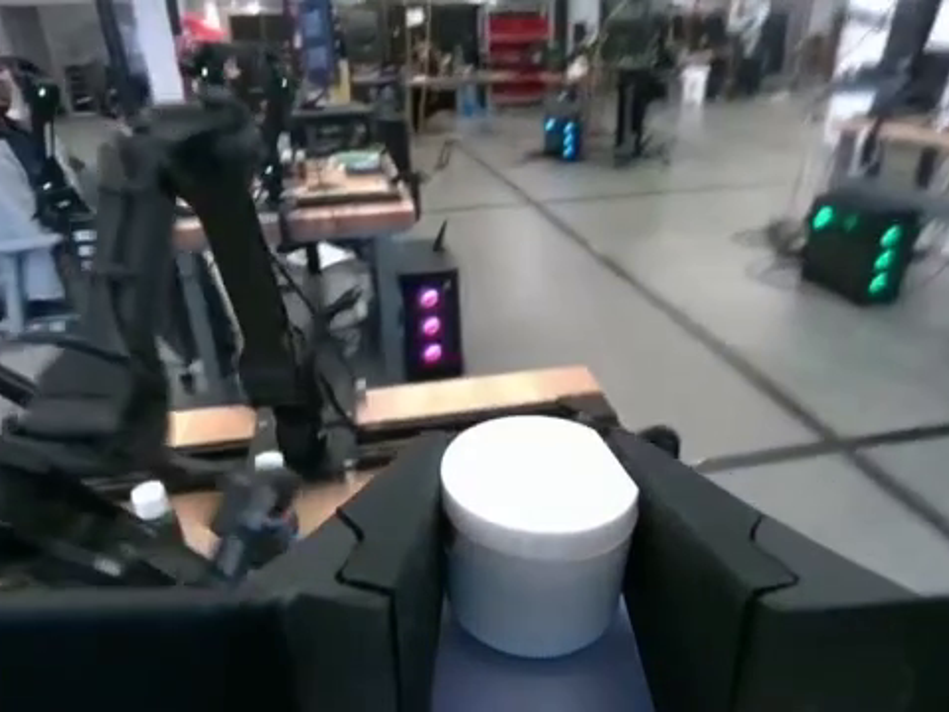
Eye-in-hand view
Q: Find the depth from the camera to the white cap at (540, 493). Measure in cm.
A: About 8.5cm from the camera.
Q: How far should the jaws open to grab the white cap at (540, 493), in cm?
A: 2.6cm wide.
